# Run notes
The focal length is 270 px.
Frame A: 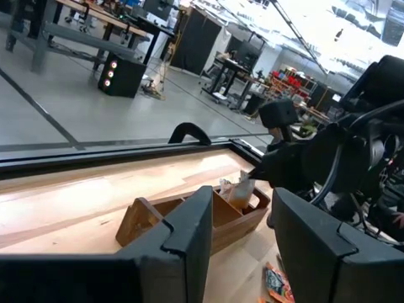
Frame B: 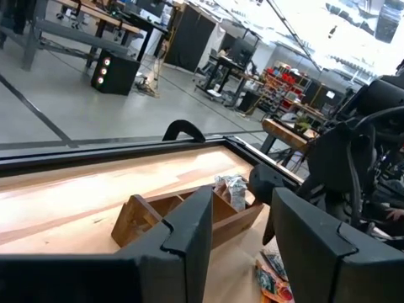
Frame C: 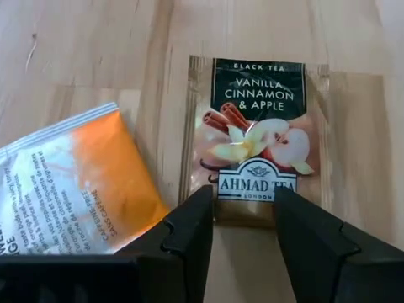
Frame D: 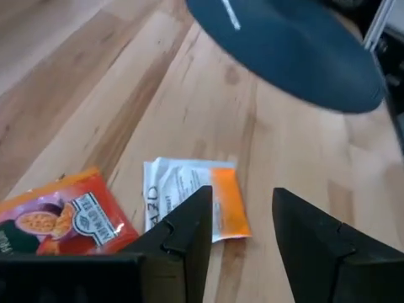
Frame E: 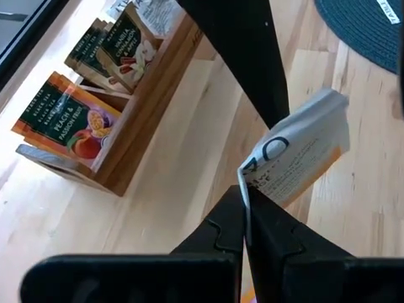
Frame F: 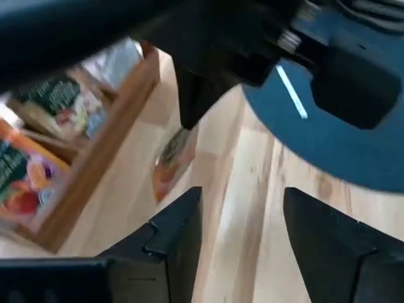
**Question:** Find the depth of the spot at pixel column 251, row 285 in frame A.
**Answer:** 1.2 feet

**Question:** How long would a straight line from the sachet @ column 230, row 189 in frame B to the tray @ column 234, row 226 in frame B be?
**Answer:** 0.2 feet

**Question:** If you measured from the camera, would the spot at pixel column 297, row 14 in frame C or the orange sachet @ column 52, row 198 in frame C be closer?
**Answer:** The orange sachet @ column 52, row 198 in frame C

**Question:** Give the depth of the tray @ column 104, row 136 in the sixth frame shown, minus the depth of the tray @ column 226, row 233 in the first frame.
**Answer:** -0.4 feet

